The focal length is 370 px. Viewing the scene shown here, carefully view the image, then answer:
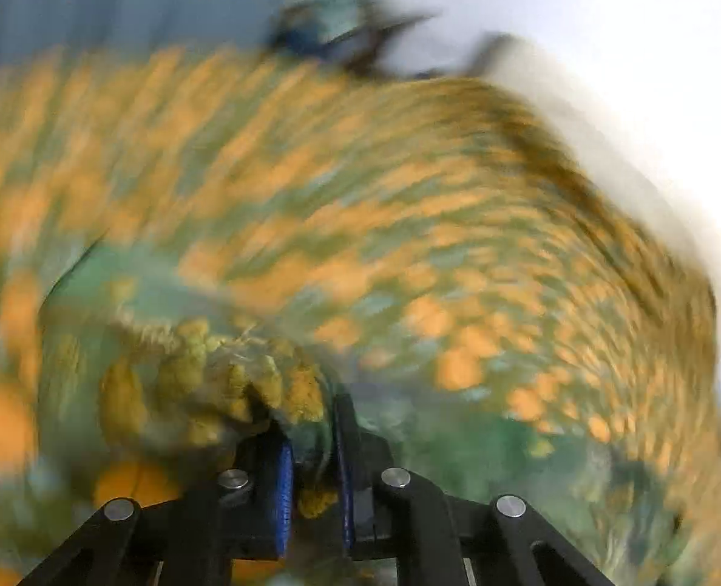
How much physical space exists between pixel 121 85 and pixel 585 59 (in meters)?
1.808

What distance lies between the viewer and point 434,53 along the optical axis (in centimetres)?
167.5

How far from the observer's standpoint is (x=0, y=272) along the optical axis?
0.608 ft

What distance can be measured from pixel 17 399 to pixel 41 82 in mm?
523

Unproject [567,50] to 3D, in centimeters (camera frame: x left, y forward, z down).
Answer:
(-100.8, 128.2, -112.1)

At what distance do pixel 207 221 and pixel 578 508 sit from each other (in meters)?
0.443

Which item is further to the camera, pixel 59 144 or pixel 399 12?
pixel 399 12

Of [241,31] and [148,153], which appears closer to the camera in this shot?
[148,153]

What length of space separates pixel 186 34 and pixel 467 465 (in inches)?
62.76

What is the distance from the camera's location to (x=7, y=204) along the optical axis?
0.709ft

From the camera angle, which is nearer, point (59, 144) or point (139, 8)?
point (59, 144)

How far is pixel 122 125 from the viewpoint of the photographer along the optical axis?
1.212ft

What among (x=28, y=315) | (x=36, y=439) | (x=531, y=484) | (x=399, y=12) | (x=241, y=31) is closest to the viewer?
(x=36, y=439)

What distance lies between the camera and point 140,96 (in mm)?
435

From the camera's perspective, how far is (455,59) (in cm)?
162.8

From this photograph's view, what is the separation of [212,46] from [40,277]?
1.452 metres

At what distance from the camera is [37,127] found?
290 millimetres

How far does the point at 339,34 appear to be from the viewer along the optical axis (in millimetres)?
1476

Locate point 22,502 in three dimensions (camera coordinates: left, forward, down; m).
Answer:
(0.172, 0.111, 0.109)

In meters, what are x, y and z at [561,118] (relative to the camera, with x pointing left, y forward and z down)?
(-0.877, 1.314, -0.738)

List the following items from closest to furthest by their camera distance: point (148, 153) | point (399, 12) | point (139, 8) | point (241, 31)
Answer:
point (148, 153) < point (139, 8) < point (241, 31) < point (399, 12)

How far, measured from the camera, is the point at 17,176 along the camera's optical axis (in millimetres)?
238

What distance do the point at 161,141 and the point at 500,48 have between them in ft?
5.418
